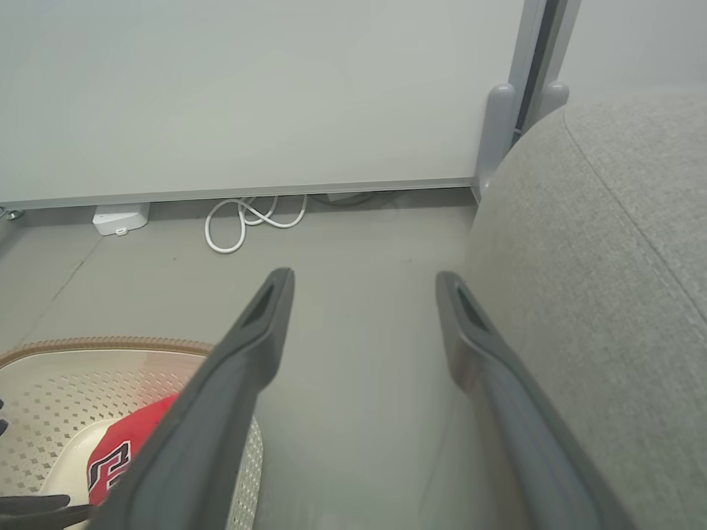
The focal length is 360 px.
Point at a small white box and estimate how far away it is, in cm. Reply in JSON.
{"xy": [119, 218], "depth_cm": 69.5}
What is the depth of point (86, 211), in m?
0.763
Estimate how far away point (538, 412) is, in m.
0.063
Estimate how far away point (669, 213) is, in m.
0.165
